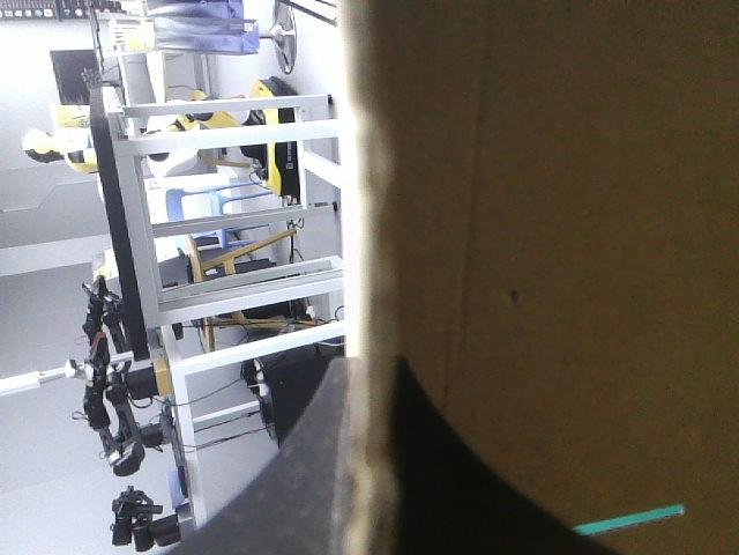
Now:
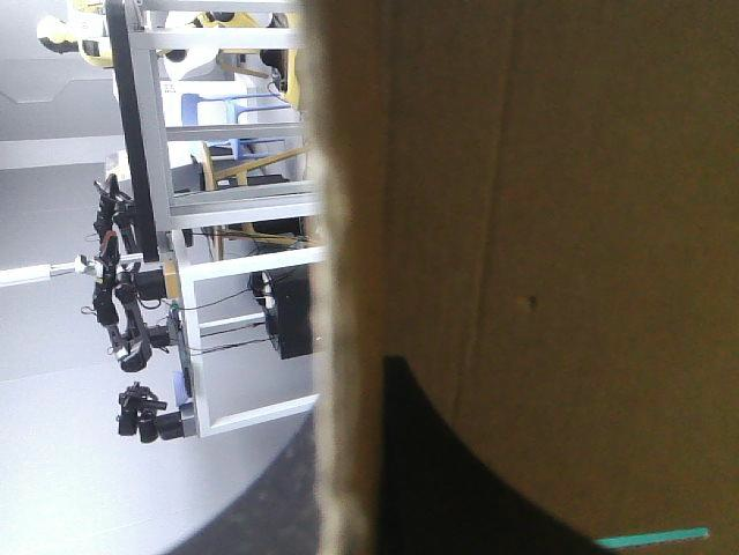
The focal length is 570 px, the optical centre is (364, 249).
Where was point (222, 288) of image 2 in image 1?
[214, 380]
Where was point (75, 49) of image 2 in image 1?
[60, 157]
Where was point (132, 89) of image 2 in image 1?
[117, 190]
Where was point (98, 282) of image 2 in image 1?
[89, 385]
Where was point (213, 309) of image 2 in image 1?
[205, 402]
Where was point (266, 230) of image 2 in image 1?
[256, 316]
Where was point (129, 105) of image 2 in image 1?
[115, 206]
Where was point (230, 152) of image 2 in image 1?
[216, 240]
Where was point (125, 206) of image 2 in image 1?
[114, 305]
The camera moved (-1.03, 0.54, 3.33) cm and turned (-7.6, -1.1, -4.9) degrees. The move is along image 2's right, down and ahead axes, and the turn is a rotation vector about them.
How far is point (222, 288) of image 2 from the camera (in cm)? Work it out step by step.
Same point in image 1: (214, 380)
Lens distortion: small
Corrected for the turn = (214, 380) rotated by (7.6, 1.1, 4.9) degrees = (221, 290)
Disparity in y = 290 − 288 = 2 px, too small to triangulate
Estimated depth ≈ 254.0 cm
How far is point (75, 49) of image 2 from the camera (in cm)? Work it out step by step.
Same point in image 1: (60, 157)
Lens distortion: small
Corrected for the turn = (60, 157) rotated by (7.6, 1.1, 4.9) degrees = (76, 52)
Disparity in y = 52 − 49 = 3 px, too small to triangulate
Estimated depth ≈ 300.8 cm
